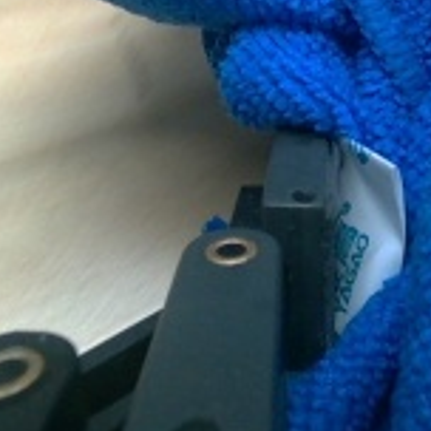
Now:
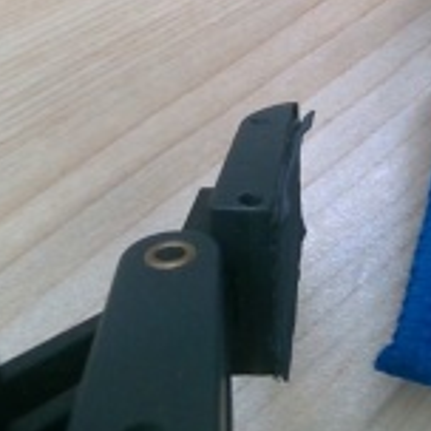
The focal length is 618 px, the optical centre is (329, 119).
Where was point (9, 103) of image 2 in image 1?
out of view
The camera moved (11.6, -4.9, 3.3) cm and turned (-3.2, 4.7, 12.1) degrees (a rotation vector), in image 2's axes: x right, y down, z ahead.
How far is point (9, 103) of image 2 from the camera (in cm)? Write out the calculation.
Match in image 1: out of view, so can't triangulate
Depth ≈ 15.4 cm
